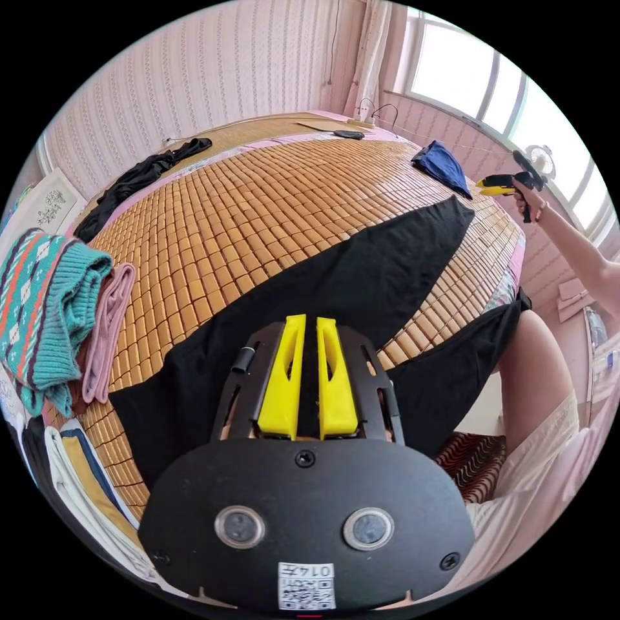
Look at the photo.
In this photo, of the spot at 203,372 and the spot at 248,243, the more distant one is the spot at 248,243.
In this photo, of the spot at 466,256 and the spot at 177,267, the more distant one is the spot at 466,256.
In this photo, of the spot at 398,382 and the spot at 275,454, the more distant one is the spot at 398,382.
The distance from the camera to the spot at 174,352 is 20.3 cm.
